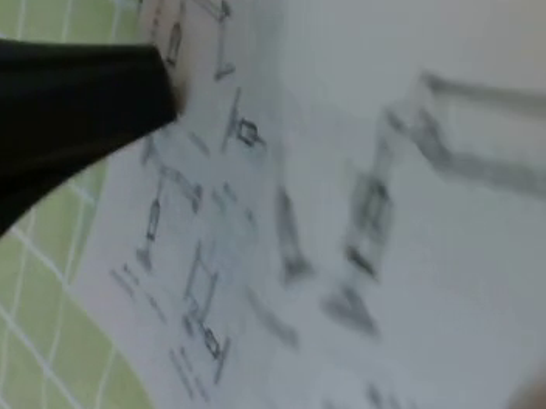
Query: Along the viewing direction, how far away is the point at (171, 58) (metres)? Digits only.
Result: 0.307
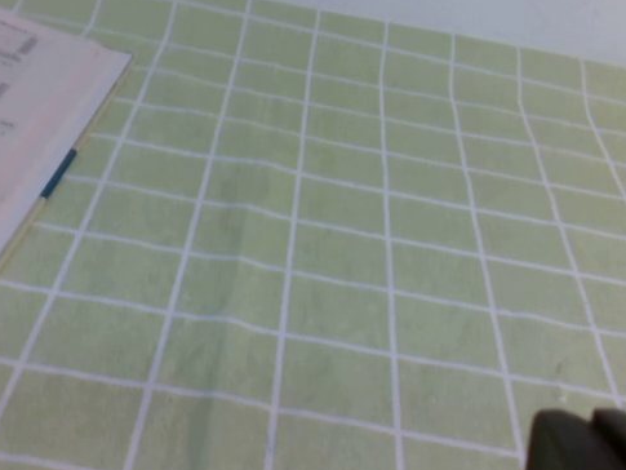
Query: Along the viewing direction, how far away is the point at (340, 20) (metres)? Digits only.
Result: 0.554
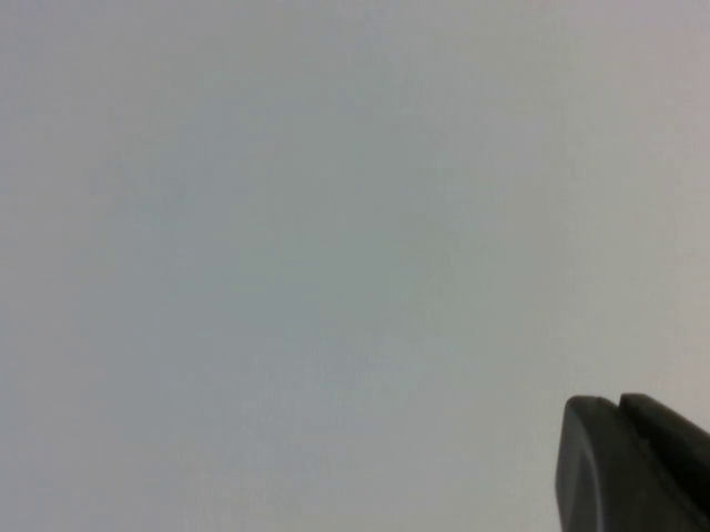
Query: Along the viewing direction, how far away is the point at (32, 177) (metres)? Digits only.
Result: 0.347
